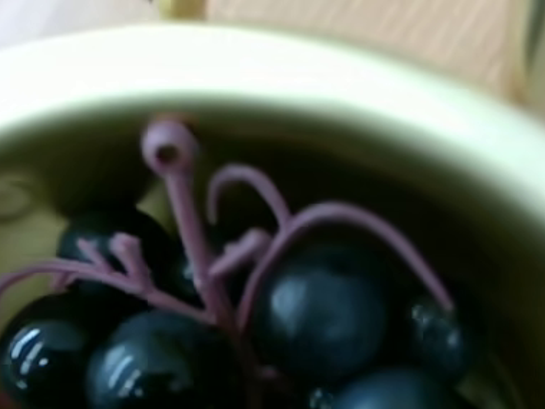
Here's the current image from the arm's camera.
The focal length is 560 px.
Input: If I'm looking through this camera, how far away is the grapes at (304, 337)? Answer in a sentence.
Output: The range from the camera to the grapes at (304, 337) is 3.1 inches.
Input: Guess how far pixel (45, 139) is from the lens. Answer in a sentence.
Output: In camera coordinates, pixel (45, 139) has a depth of 3.3 inches.
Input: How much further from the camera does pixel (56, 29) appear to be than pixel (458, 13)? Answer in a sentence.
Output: Depth-wise, pixel (56, 29) exceeds pixel (458, 13) by 1.0 inches.
